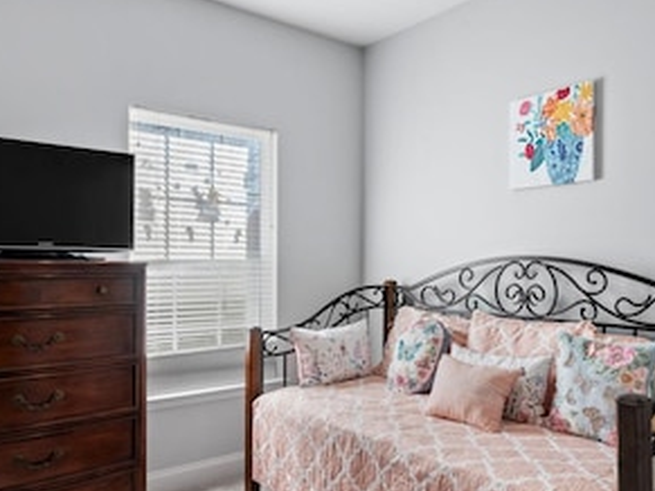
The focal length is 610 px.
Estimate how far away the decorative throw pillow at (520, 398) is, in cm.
240.0
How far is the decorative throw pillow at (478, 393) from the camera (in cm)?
236.9
